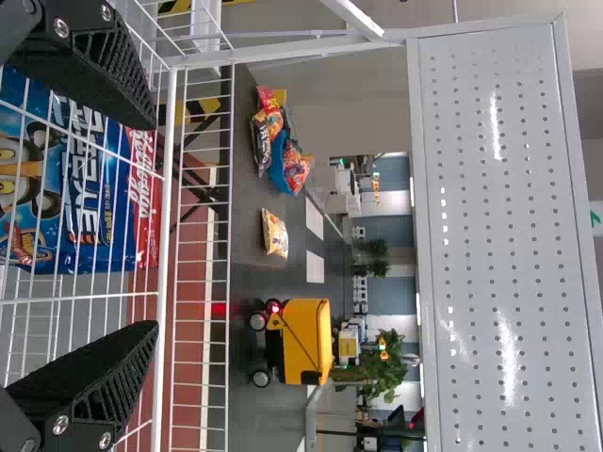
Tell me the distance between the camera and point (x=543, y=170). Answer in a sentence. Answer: I'd say 43.3 centimetres.
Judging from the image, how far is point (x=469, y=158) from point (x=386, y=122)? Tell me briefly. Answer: About 163.5 centimetres apart.
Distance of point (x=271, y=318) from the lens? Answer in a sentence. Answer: It's roughly 335.7 centimetres from the lens.
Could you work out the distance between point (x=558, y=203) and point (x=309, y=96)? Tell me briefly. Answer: Just about 152.9 centimetres.
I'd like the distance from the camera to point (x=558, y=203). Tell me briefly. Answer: About 42.5 centimetres from the camera.
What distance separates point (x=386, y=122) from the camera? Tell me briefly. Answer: 200.0 centimetres or so.
